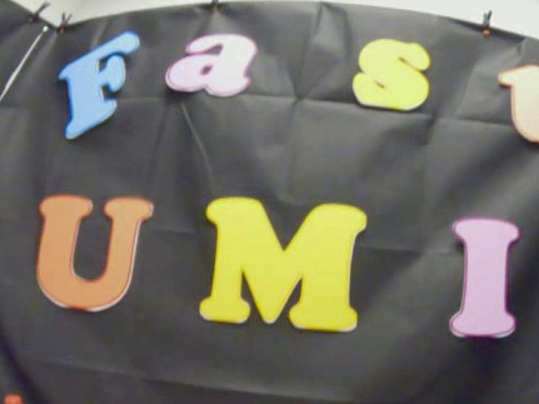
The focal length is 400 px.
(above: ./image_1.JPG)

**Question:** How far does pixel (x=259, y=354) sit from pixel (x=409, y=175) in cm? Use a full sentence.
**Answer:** distance from pixel (x=409, y=175) to pixel (x=259, y=354) is roughly 56.5 centimeters

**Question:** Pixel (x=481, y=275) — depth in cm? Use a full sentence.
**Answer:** The estimated depth of pixel (x=481, y=275) from the camera is 78.5 centimeters.

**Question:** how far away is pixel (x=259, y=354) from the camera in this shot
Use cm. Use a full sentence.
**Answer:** The distance between the camera and pixel (x=259, y=354) comes out to 79.2 centimeters.

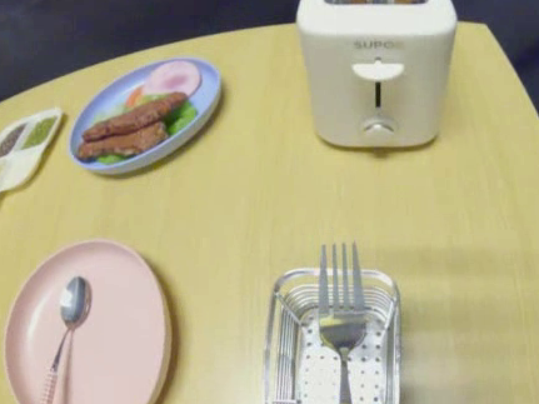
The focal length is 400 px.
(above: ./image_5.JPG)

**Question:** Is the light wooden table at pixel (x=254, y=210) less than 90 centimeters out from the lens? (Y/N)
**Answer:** Y.

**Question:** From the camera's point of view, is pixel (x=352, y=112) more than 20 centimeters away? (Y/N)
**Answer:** Y.

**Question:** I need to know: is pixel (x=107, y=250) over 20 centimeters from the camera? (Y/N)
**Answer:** Y.

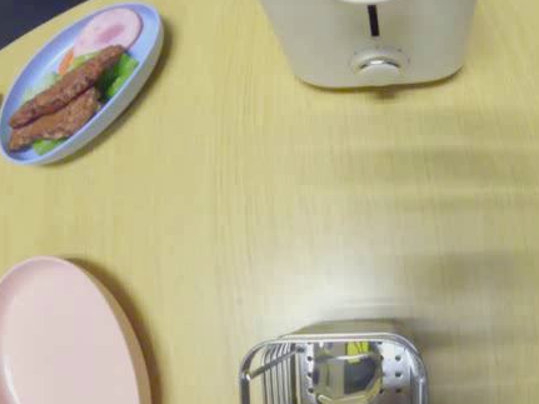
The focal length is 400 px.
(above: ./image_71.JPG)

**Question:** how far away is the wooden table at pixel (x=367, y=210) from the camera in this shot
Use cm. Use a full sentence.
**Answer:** The wooden table at pixel (x=367, y=210) is at a depth of 25.8 centimeters.

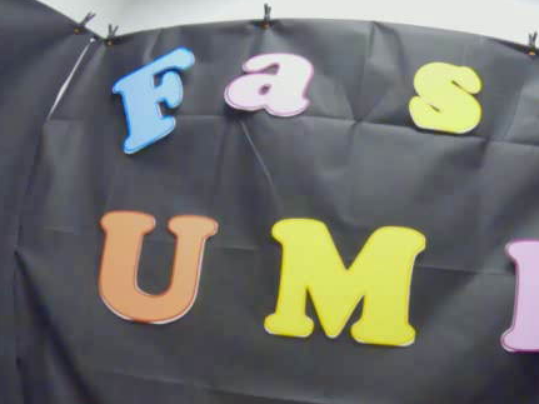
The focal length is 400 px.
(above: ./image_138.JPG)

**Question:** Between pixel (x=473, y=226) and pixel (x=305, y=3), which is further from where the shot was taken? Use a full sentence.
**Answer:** In terms of distance to the camera, between pixel (x=305, y=3) and pixel (x=473, y=226) the larger belongs to pixel (x=305, y=3).

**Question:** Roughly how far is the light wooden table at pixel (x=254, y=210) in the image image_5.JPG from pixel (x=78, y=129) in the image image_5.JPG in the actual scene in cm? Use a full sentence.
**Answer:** The Euclidean distance from the light wooden table at pixel (x=254, y=210) in the image image_5.JPG to pixel (x=78, y=129) in the image image_5.JPG measures 30.1 centimeters.

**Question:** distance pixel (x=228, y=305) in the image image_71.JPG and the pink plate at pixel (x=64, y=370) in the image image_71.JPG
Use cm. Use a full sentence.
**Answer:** The direct distance between pixel (x=228, y=305) in the image image_71.JPG and the pink plate at pixel (x=64, y=370) in the image image_71.JPG works out to 17.4 centimeters.

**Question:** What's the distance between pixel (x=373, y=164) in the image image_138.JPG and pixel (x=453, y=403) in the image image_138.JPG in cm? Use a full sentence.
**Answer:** Pixel (x=373, y=164) in the image image_138.JPG and pixel (x=453, y=403) in the image image_138.JPG sit about 67.4 centimeters from each other.

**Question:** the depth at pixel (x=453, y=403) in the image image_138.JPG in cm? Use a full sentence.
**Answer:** The depth of pixel (x=453, y=403) in the image image_138.JPG is 72.1 centimeters.

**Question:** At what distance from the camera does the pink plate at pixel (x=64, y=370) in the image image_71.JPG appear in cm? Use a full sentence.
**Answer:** By my estimate, the pink plate at pixel (x=64, y=370) in the image image_71.JPG is 28.6 centimeters from the camera.

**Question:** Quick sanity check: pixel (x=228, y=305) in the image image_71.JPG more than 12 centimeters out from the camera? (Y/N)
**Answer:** Y.

